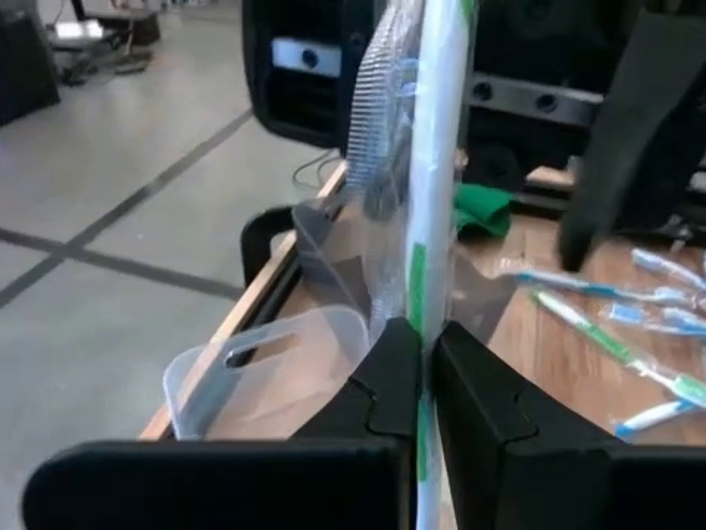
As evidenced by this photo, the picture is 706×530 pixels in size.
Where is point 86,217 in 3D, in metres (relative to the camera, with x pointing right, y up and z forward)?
(-1.168, 0.209, 2.155)

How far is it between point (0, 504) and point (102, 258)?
0.98 metres

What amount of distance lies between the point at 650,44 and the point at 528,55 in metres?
0.04

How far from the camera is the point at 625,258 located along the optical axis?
54.7 cm

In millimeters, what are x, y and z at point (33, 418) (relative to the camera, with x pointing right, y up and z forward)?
(-871, -420, 1341)

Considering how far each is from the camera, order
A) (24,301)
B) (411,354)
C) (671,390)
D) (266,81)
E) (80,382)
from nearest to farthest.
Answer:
(411,354) < (266,81) < (671,390) < (80,382) < (24,301)

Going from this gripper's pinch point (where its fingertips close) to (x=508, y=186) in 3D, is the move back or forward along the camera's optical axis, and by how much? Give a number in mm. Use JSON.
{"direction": "forward", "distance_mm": 64}

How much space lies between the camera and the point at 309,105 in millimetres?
176

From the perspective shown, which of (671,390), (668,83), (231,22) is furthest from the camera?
(231,22)

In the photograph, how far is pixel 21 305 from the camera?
1700mm

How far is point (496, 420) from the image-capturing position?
0.06m

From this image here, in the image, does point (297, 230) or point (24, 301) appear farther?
point (24, 301)

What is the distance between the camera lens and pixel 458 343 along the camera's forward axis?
0.09 meters

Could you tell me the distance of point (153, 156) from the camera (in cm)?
263.7

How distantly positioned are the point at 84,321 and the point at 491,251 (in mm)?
1527

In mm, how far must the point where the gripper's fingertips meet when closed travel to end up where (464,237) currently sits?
486

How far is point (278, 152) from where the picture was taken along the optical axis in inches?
106.23

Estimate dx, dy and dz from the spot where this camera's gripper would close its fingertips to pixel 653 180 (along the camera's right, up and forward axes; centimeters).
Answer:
(6.9, 4.4, 2.2)

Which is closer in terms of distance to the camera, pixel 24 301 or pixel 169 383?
pixel 169 383

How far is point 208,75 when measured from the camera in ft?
12.13

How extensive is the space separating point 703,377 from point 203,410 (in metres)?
0.42

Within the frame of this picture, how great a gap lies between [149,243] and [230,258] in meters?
0.36

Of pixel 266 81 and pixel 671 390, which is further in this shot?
pixel 671 390

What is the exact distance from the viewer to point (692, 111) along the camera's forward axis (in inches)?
4.68

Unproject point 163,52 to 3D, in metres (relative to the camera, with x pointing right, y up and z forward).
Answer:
(-1.581, 1.785, 4.092)

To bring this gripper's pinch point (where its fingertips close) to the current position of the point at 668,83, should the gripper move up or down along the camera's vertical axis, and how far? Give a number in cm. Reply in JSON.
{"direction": "up", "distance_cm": 6.5}

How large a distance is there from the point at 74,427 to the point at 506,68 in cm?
150.4
